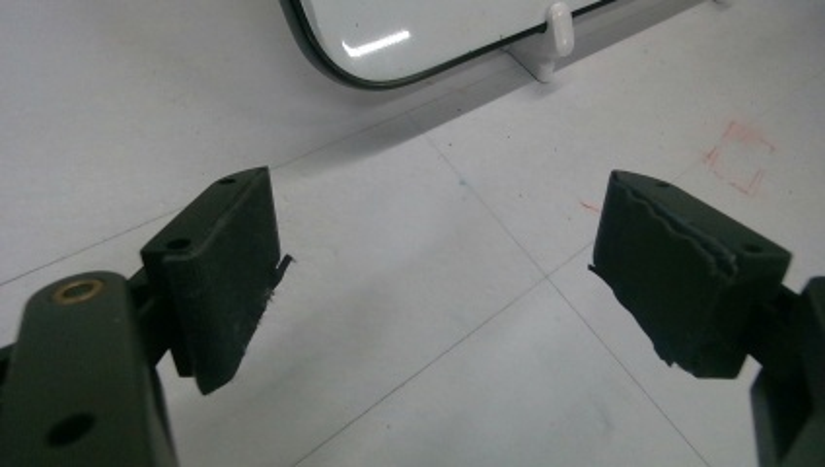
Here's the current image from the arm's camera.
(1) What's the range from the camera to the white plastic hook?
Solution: 0.204 m
